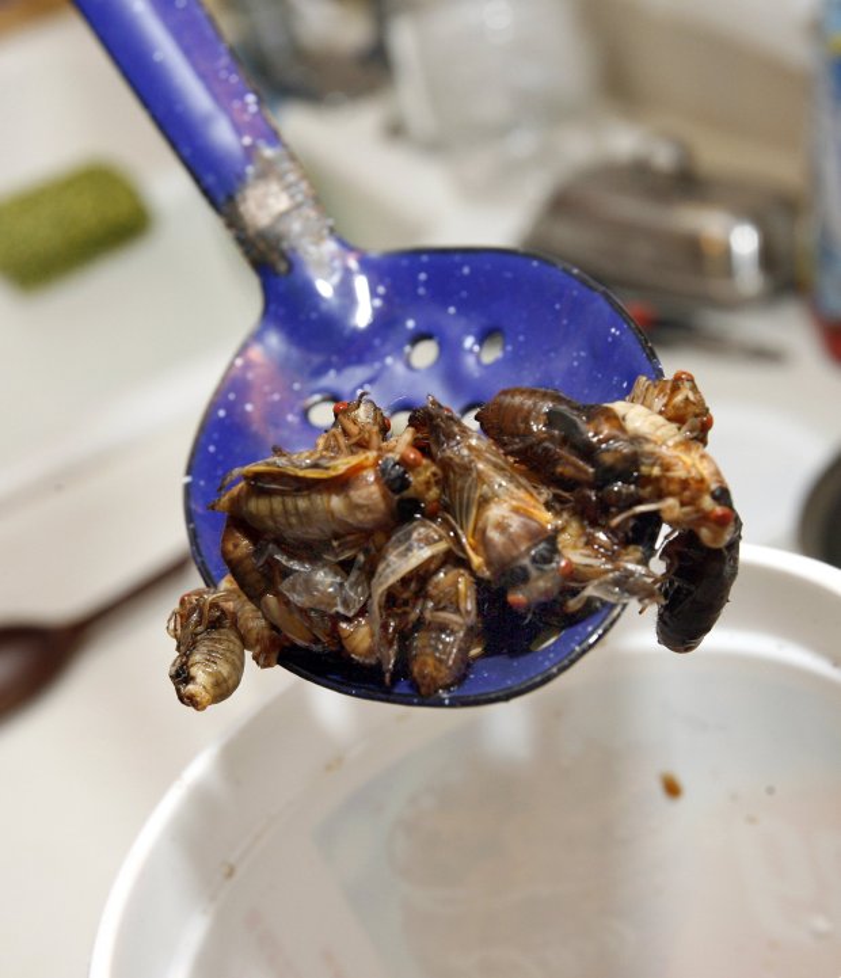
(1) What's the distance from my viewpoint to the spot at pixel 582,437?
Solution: 222 mm.
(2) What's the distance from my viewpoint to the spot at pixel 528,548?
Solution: 217 mm.
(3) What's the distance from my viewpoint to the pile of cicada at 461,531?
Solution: 226 mm.
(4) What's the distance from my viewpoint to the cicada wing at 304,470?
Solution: 224 mm.
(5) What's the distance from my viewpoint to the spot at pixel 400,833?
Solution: 276 mm.
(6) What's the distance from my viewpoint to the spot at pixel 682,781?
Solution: 283 mm.
